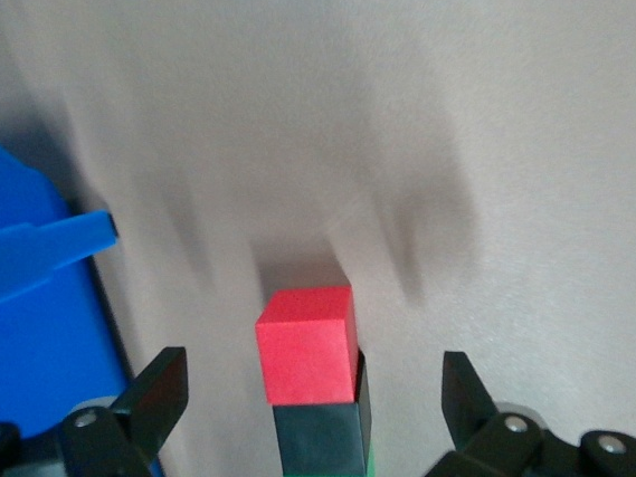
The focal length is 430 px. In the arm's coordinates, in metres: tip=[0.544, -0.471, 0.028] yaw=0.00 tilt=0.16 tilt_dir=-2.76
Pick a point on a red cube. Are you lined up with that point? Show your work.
Red cube: at (306, 343)
Going straight down, the gripper lands at: (316, 377)
Gap right in the picture ≈ -0.002 m
Gap up in the picture ≈ 0.016 m
Picture right, in the arm's axes = (cos(yaw), sin(yaw)) = (cos(0.00), sin(0.00)) = (1.000, 0.000)
Picture up, in the arm's axes = (-sin(yaw), cos(yaw)) = (0.000, 1.000)
Move = gap right × picture right + gap up × picture up = -0.002 × (1.000, 0.000) + 0.016 × (0.000, 1.000) = (-0.002, 0.016) m
Target = tip + move = (0.544, -0.471) + (-0.002, 0.016) = (0.542, -0.455) m
Distance to move = √((-0.002)² + 0.016²) = 0.016 m
Lined up (within 0.02 m)? 0.016 < 0.02, so yes
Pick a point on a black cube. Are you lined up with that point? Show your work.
Black cube: at (318, 437)
Going straight down, the gripper lands at: (316, 377)
Gap right in the picture ≈ 0.001 m
Gap up in the picture ≈ -0.021 m
Picture right, in the arm's axes = (cos(yaw), sin(yaw)) = (cos(0.00), sin(0.00)) = (1.000, 0.000)
Picture up, in the arm's axes = (-sin(yaw), cos(yaw)) = (0.000, 1.000)
Move = gap right × picture right + gap up × picture up = 0.001 × (1.000, 0.000) + (-0.021) × (0.000, 1.000) = (0.001, -0.021) m
Target = tip + move = (0.544, -0.471) + (0.001, -0.021) = (0.545, -0.492) m
Distance to move = √(0.001² + (-0.021)²) = 0.021 m
Lined up (within 0.02 m)? 0.021 ≥ 0.02, so no
